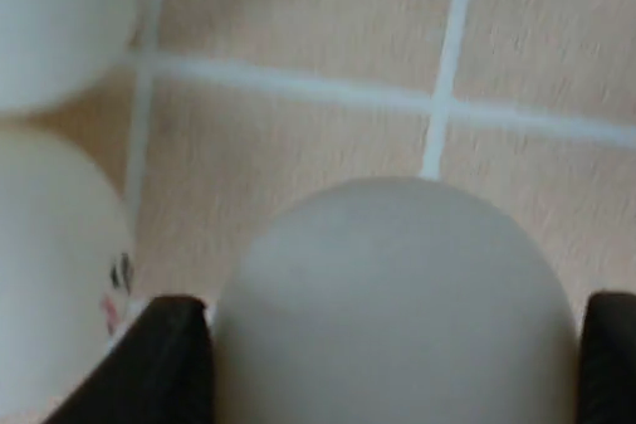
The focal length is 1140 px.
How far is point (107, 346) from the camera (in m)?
0.17
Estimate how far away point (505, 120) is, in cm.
18.5
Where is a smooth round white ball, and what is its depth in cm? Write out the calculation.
Location: (394, 330)
Endpoints: (215, 347), (576, 347)
Apparent size = 576 - 215 = 361 px
Physical size ≈ 3.5 cm
Depth = focal length × physical size / apparent size = 1140 × 3.5 / 361 = 11.1 cm
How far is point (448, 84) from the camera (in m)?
0.18
